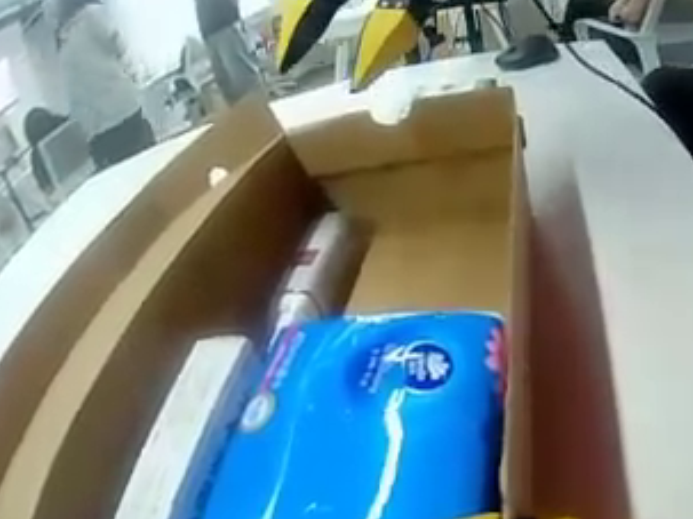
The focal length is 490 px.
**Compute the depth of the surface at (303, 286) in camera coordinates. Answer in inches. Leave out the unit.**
10.5

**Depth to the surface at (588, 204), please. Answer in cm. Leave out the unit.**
29.2

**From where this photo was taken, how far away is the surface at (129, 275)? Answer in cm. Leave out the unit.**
35.2

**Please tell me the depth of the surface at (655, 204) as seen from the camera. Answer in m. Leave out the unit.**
0.268

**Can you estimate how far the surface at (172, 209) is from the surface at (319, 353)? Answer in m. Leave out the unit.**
0.249

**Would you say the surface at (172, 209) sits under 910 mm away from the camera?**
Yes.

